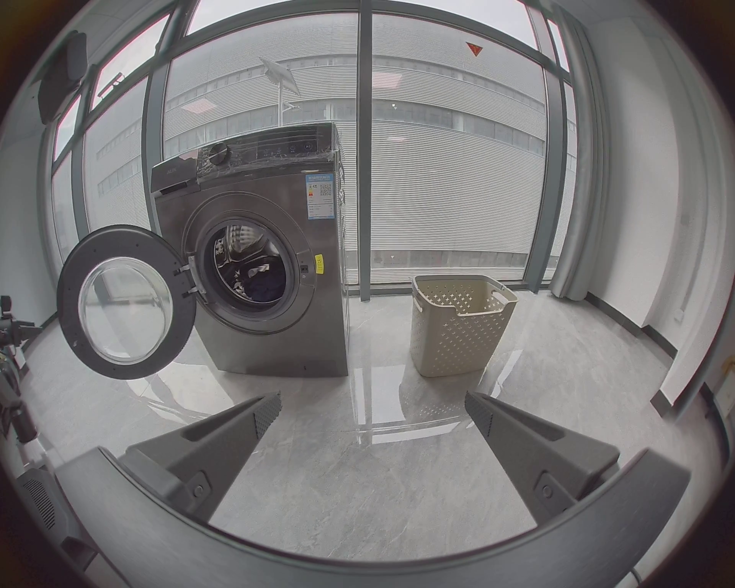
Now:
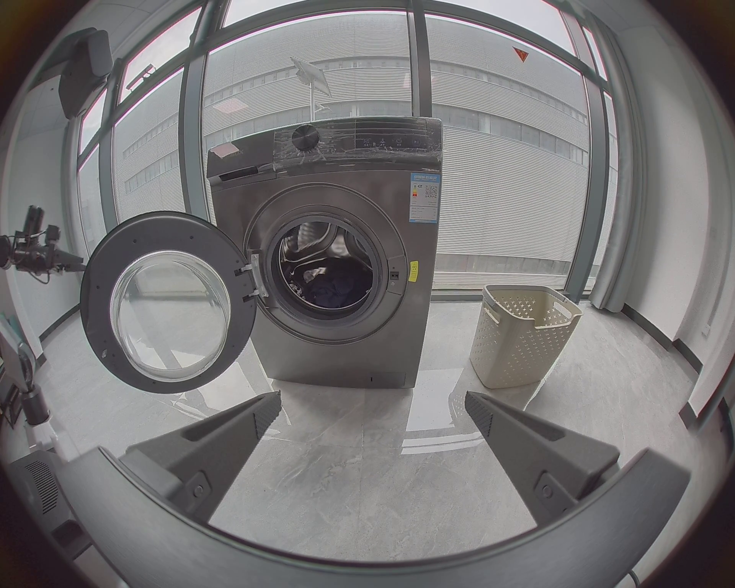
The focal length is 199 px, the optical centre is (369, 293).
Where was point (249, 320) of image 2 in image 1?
[190, 314]
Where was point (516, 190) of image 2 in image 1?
[465, 183]
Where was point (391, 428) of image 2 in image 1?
[322, 414]
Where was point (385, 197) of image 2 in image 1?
[285, 199]
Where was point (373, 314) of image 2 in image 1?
[293, 305]
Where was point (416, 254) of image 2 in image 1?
[319, 248]
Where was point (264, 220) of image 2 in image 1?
[195, 226]
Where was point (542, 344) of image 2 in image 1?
[473, 332]
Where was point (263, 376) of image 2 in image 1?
[215, 369]
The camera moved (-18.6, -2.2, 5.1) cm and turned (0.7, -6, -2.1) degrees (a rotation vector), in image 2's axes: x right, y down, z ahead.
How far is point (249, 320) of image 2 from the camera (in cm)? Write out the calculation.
Same point in image 1: (190, 314)
Lens distortion: too large to triangulate
Depth ≈ 50.8 cm
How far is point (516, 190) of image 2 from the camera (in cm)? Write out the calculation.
Same point in image 1: (465, 183)
Lens distortion: too large to triangulate
Depth ≈ 102.4 cm
